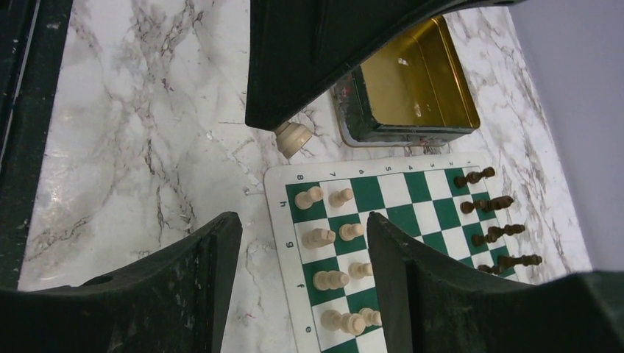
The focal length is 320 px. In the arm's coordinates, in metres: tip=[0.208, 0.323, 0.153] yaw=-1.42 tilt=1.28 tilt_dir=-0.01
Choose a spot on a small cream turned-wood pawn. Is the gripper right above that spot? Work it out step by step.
Small cream turned-wood pawn: pixel (349, 323)
Where the gripper would land: (230, 255)
Offset right in the image ≈ 0.085 m
Offset up in the image ≈ -0.051 m
Image right, in the arm's axes = (cos(yaw), sin(yaw)) = (cos(-1.42), sin(-1.42)) = (0.150, -0.989)
Image up, in the arm's axes = (-sin(yaw), cos(yaw)) = (0.989, 0.150)
Move = offset right × image right + offset up × image up = 0.085 × (0.150, -0.989) + (-0.051) × (0.989, 0.150) = (-0.038, -0.092) m
New position = tip + move = (0.208, 0.323) + (-0.038, -0.092) = (0.170, 0.231) m
Distance to move = √((-0.038)² + (-0.092)²) = 0.100 m
Lined up (within 0.02 m)? 0.100 ≥ 0.02, so no
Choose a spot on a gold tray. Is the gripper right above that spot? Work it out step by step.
Gold tray: pixel (414, 79)
Where the gripper would land: (230, 255)
Offset right in the image ≈ 0.226 m
Offset up in the image ≈ 0.248 m
Image right, in the arm's axes = (cos(yaw), sin(yaw)) = (cos(-1.42), sin(-1.42)) = (0.150, -0.989)
Image up, in the arm's axes = (-sin(yaw), cos(yaw)) = (0.989, 0.150)
Move = offset right × image right + offset up × image up = 0.226 × (0.150, -0.989) + 0.248 × (0.989, 0.150) = (0.279, -0.186) m
New position = tip + move = (0.208, 0.323) + (0.279, -0.186) = (0.487, 0.137) m
Distance to move = √(0.279² + (-0.186)²) = 0.335 m
Lined up (within 0.02 m)? 0.335 ≥ 0.02, so no
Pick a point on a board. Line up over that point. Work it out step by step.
Board: pixel (404, 187)
Where the gripper would land: (230, 255)
Offset right in the image ≈ 0.190 m
Offset up in the image ≈ 0.086 m
Image right, in the arm's axes = (cos(yaw), sin(yaw)) = (cos(-1.42), sin(-1.42)) = (0.150, -0.989)
Image up, in the arm's axes = (-sin(yaw), cos(yaw)) = (0.989, 0.150)
Move = offset right × image right + offset up × image up = 0.190 × (0.150, -0.989) + 0.086 × (0.989, 0.150) = (0.114, -0.175) m
New position = tip + move = (0.208, 0.323) + (0.114, -0.175) = (0.322, 0.148) m
Distance to move = √(0.114² + (-0.175)²) = 0.209 m
Already lined up (within 0.02 m)? 0.209 ≥ 0.02, so no
